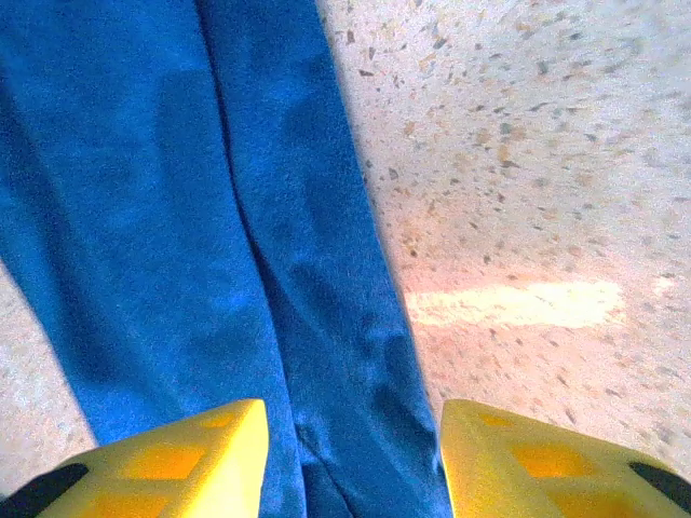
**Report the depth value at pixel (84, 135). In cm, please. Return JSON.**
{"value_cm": 15.0}

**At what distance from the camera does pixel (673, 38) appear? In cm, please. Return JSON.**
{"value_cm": 9.2}

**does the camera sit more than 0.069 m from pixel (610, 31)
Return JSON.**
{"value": true}

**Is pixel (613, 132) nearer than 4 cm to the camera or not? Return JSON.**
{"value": false}

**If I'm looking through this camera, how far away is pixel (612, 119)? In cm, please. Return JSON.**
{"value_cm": 10.1}

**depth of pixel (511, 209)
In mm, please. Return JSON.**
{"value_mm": 118}

